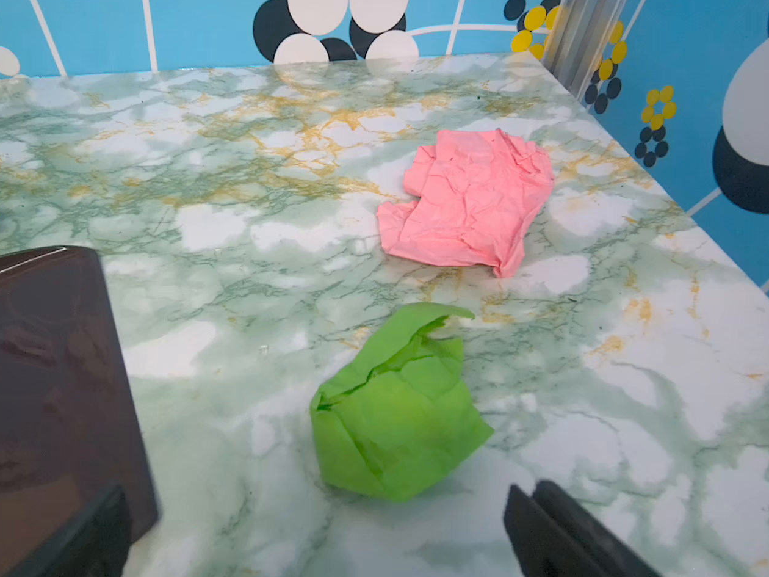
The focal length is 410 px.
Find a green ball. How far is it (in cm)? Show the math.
Position in the image: (397, 410)
Edges: (383, 324), (414, 495)
Size in the image = sqrt((414 - 383)^2 + (495 - 324)^2) = 174 px
True size: about 6.9 cm
Depth = focal length * true size / size in the image = 410 * 6.9 / 174 = 16.3 cm
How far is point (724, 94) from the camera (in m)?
0.292
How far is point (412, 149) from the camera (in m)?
0.314
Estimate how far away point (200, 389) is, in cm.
19.0
